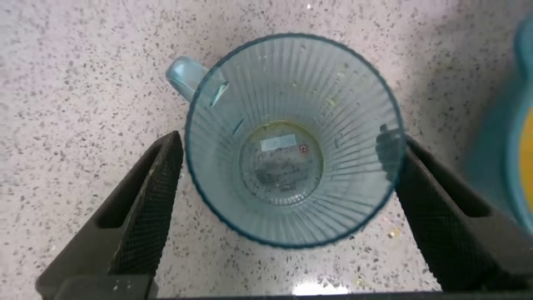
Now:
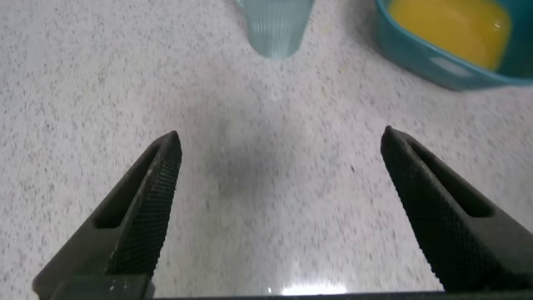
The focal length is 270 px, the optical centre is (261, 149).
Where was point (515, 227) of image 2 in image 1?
on the gripper
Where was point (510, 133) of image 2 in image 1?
out of view
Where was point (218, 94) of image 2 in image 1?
[176, 276]
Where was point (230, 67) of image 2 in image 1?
[198, 222]
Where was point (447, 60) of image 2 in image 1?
out of view
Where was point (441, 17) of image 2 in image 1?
out of view
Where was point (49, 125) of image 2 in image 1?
out of view
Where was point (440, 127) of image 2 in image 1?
out of view
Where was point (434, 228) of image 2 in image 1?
on the gripper
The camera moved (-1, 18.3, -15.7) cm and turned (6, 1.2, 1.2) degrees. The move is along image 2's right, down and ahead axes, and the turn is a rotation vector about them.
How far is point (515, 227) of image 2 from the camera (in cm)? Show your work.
In image 1: it moves with the camera, so can't triangulate
Depth by eye ≈ 7.2 cm
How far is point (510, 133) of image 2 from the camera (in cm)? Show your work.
In image 1: out of view, so can't triangulate
Depth by eye ≈ 32.5 cm
